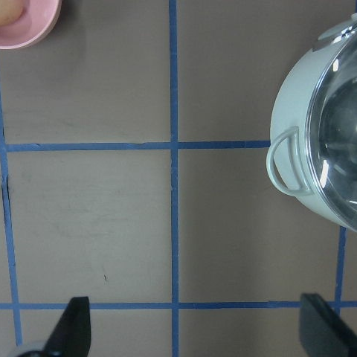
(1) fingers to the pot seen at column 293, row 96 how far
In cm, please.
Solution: About 28.9 cm.
